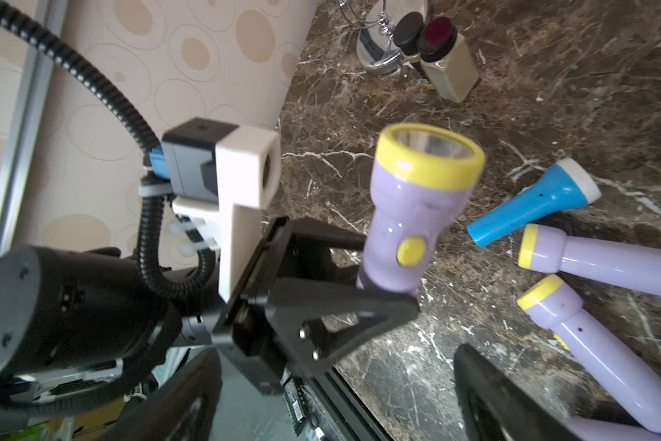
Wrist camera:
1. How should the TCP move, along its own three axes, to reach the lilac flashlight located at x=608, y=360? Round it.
23cm right, 11cm down, 8cm forward
